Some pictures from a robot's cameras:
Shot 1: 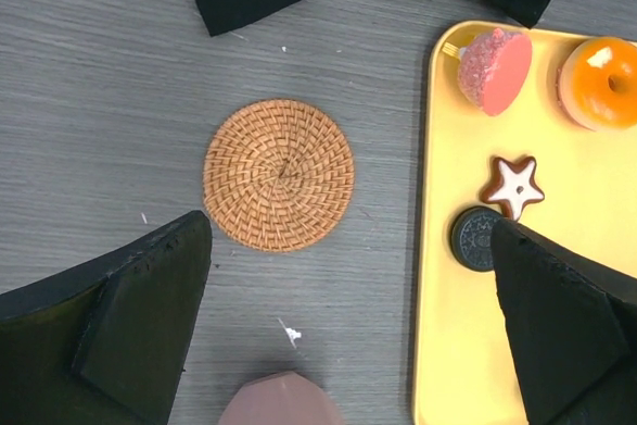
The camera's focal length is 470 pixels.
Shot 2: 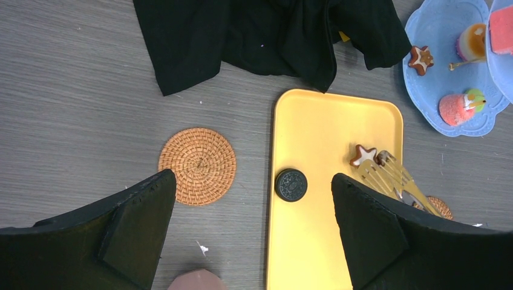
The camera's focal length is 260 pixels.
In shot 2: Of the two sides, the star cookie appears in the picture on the right.
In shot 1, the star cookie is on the right.
